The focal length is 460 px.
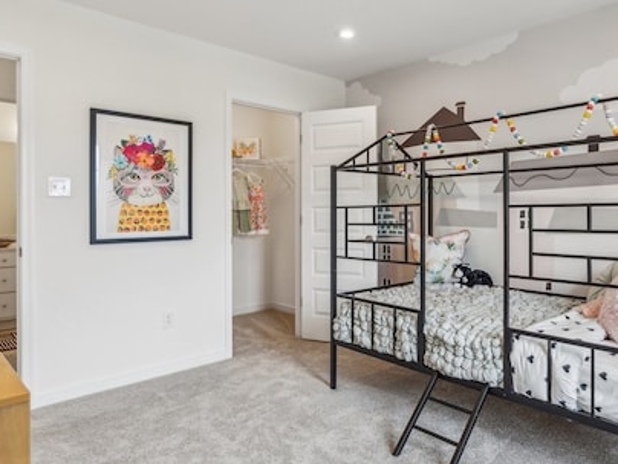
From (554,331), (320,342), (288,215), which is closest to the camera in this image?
(554,331)

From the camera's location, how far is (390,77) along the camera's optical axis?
4.03 meters

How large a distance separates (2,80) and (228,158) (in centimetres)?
175

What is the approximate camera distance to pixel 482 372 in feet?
6.88

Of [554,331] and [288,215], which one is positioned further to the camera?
[288,215]

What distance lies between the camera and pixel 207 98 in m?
3.59

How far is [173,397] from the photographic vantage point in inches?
120

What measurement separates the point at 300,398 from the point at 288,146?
3024mm

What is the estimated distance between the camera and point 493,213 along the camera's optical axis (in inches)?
127

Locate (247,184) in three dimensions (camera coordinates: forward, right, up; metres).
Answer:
(4.57, -0.57, 0.47)

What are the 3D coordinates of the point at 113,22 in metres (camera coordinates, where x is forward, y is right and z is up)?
(3.19, -1.26, 1.39)

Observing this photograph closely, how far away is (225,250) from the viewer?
372 cm

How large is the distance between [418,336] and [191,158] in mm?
2103

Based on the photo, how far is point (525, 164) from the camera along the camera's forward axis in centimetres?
299

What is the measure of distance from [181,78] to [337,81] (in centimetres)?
157

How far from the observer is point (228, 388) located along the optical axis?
3125 mm

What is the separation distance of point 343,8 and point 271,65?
3.89 ft

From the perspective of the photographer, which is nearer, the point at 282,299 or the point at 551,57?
the point at 551,57

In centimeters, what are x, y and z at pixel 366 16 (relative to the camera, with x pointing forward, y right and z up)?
(296, 39, 143)

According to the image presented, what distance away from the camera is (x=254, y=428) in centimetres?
254

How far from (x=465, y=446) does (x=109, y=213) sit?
2.58 m

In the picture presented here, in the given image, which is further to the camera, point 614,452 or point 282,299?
point 282,299

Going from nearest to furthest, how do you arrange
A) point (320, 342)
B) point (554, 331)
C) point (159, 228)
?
point (554, 331) < point (159, 228) < point (320, 342)
